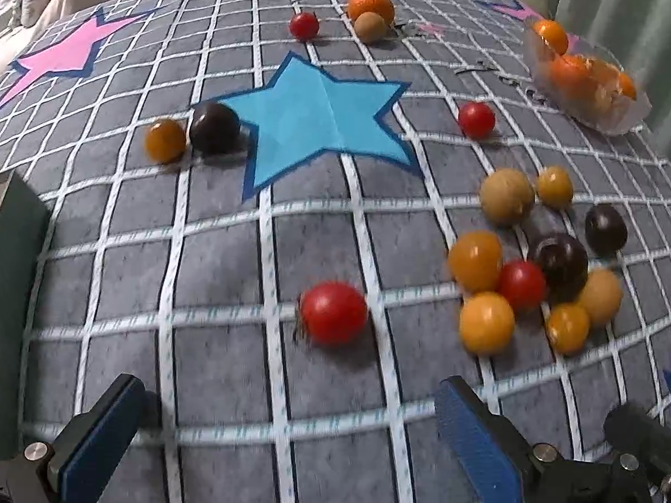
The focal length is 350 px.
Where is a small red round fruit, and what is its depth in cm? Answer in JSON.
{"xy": [474, 117], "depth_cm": 15.6}
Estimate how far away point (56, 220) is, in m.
0.155
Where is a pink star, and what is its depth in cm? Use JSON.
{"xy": [70, 58], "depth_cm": 25.7}
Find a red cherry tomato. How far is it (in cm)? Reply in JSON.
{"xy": [333, 308], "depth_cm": 11.0}
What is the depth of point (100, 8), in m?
0.335
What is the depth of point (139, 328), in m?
0.126
